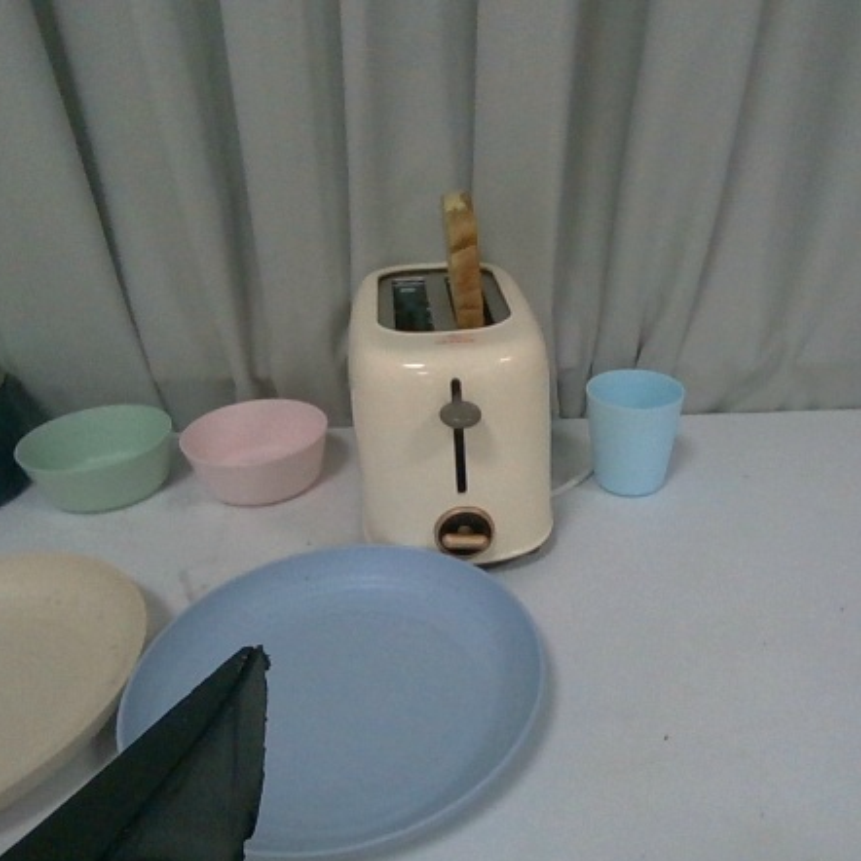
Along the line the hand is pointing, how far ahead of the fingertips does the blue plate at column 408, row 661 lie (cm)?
27.5 cm.
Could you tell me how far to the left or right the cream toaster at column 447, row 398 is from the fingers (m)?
Left: 0.035 m.
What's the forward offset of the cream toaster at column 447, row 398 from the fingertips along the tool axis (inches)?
14.0 in.
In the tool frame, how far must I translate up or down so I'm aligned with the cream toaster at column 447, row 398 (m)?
Down: 0.125 m.
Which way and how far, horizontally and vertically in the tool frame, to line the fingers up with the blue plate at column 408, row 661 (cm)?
Left: 5.8 cm / down: 26.3 cm.
